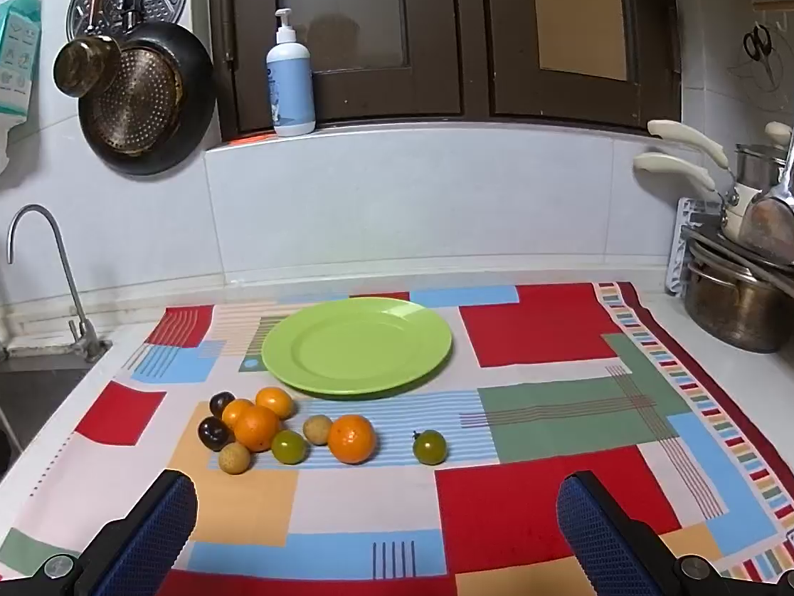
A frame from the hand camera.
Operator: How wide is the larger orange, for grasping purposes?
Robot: 0.039 m
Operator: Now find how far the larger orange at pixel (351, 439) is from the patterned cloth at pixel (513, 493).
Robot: 0.135 m
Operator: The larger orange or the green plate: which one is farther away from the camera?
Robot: The green plate
